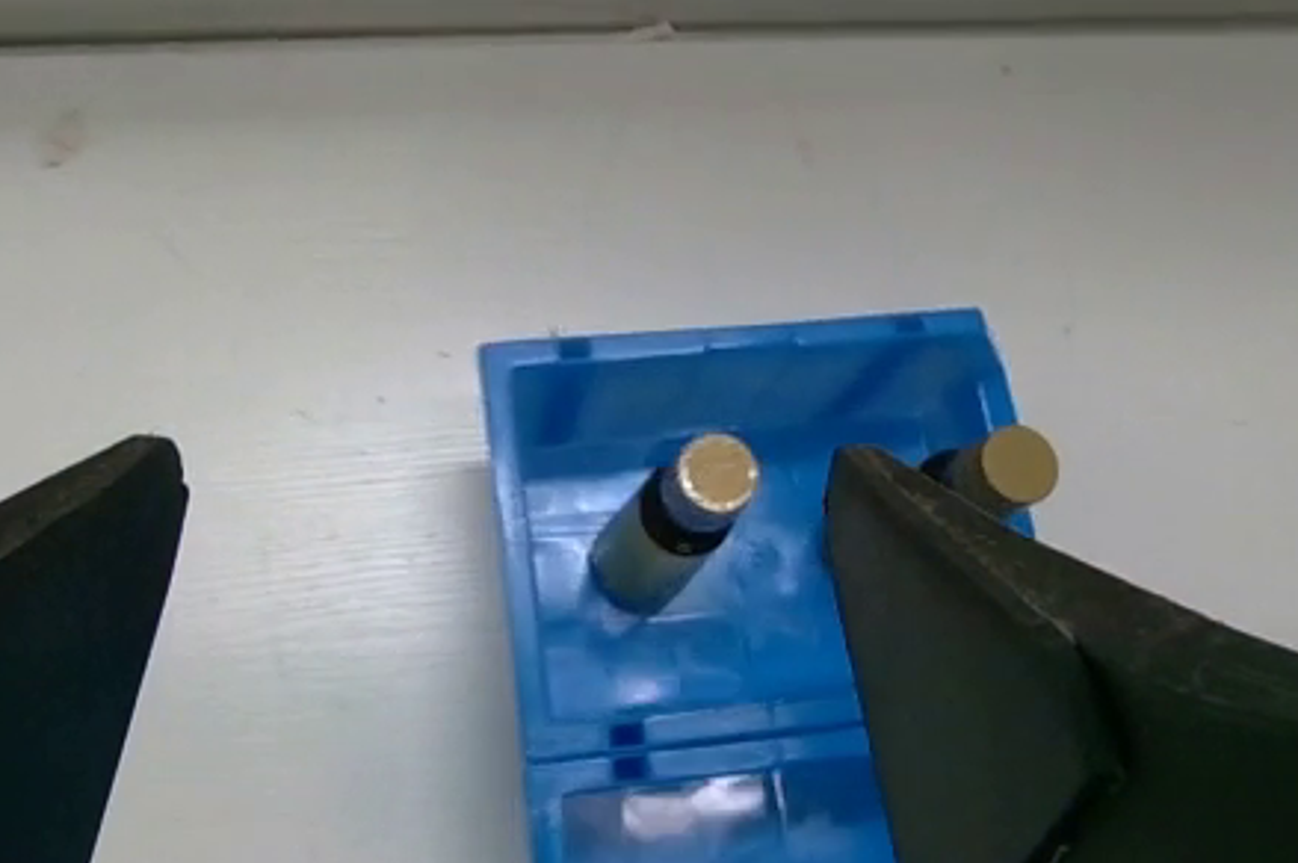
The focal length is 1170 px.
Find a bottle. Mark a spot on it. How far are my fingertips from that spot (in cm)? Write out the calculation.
Where the fingertips would meet: at (497, 467), depth ≈ 14.9 cm
Bottle: at (663, 533), depth ≈ 41.9 cm
Ahead = object depth − fingertip depth = 41.9 − 14.9 = 27.0 cm
Right of the fingertips ≈ 5.0 cm
Down from the fingertips ≈ 5.4 cm
Distance = √(ahead² + right² + down²) = √(27.0² + 5.0² + 5.4²) = 28.0 cm
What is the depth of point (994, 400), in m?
0.510
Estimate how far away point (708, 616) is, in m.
0.520
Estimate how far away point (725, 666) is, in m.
0.513
